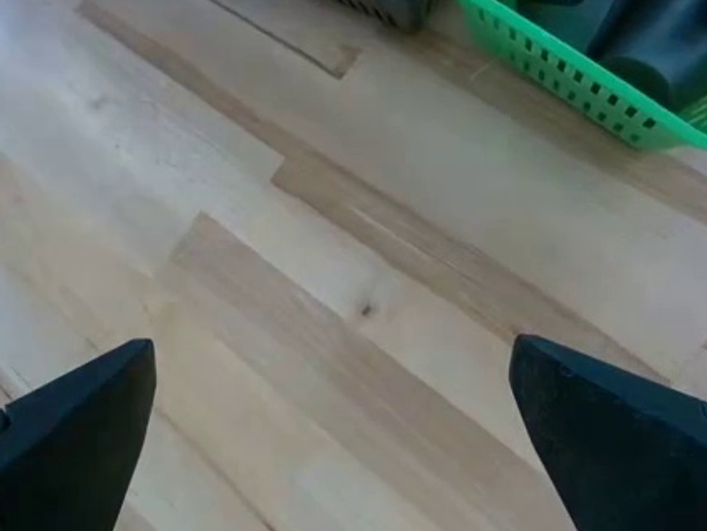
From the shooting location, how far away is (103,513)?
0.080m

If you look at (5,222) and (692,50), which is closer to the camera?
(692,50)

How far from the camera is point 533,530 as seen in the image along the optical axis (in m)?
0.219

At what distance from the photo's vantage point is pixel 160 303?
0.841 feet

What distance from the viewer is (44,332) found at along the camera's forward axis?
0.870 ft

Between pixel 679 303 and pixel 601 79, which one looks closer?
pixel 601 79

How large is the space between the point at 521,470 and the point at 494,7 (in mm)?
173

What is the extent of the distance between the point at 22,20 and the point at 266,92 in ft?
0.523

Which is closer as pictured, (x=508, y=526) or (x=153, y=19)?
(x=508, y=526)

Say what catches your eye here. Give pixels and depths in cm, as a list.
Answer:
- tabletop (263, 228): 25.2 cm

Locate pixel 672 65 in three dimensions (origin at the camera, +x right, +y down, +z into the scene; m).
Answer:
(0.104, -0.066, 0.190)

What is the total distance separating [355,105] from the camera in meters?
0.252

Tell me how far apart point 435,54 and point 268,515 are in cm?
21.9

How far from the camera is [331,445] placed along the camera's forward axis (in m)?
0.236

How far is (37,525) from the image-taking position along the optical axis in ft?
0.201

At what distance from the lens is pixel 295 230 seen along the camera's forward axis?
0.250 meters

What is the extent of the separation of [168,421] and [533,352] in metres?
0.198

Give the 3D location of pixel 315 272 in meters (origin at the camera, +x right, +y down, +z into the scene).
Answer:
(-0.018, 0.003, 0.246)
